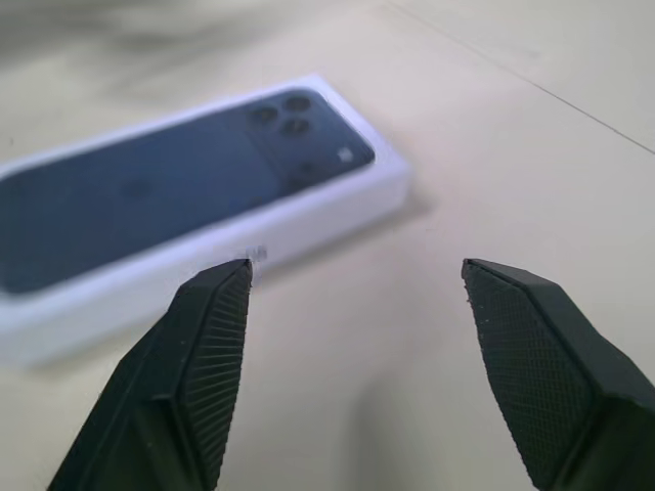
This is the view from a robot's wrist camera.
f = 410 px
| range to the spot at pixel <213, 436> | 6.7 centimeters |
| the spot at pixel <292, 206> camera range | 16.1 centimeters |
| the spot at pixel <606, 115> z distance from camera | 23.9 centimeters |
| straight-line distance the spot at pixel <23, 171> to the spot at pixel <213, 436> | 16.7 centimeters |
